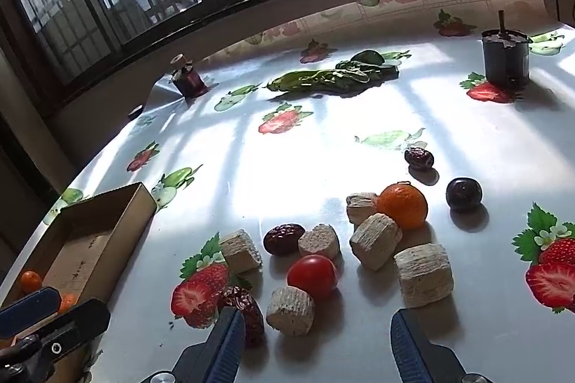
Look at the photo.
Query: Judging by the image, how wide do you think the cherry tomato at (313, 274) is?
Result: 0.030 m
